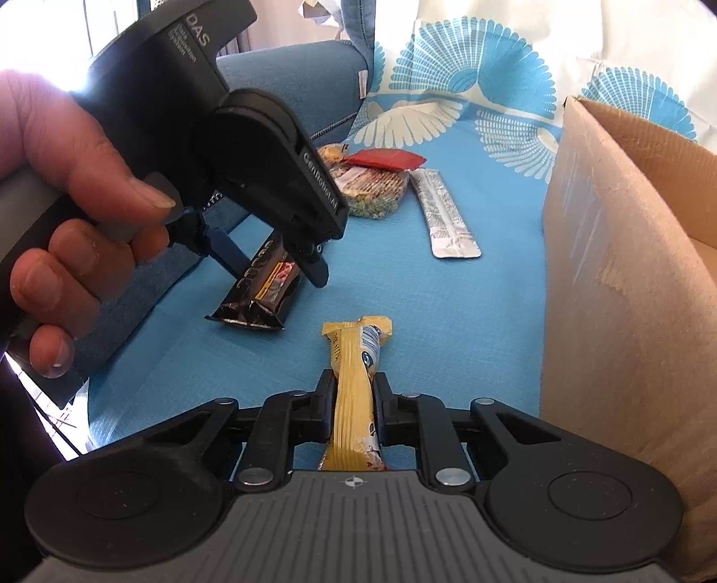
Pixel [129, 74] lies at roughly 7.3 cm from the camera.
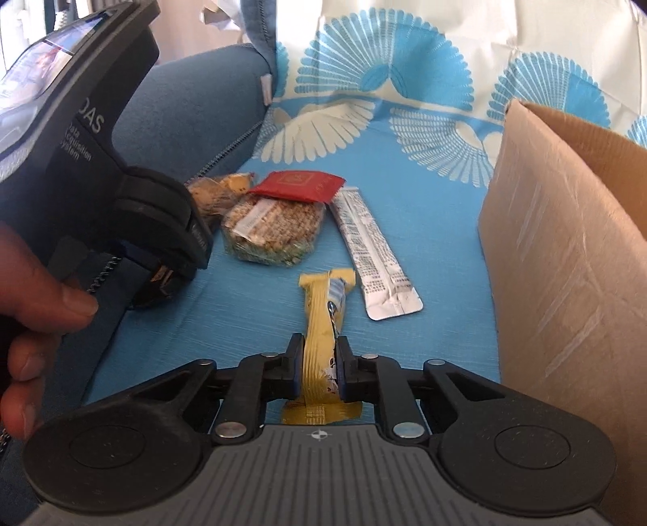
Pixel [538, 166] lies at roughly 13.4 cm from the camera.
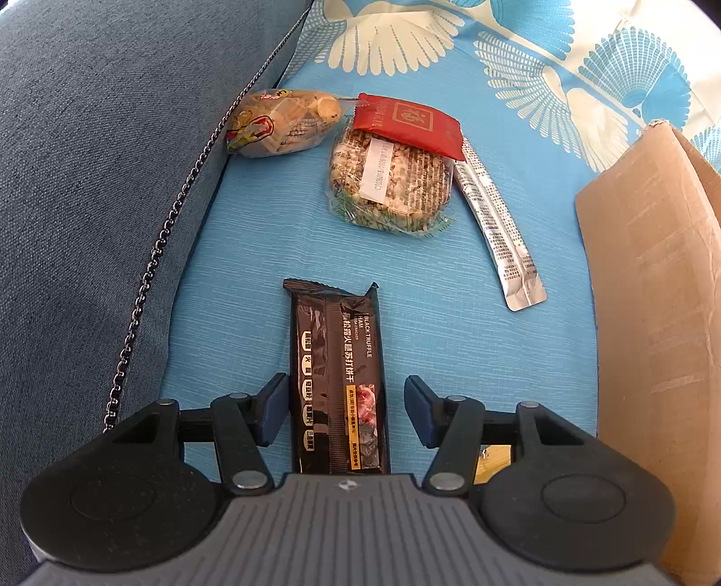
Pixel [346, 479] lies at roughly 6.2 cm from the camera.
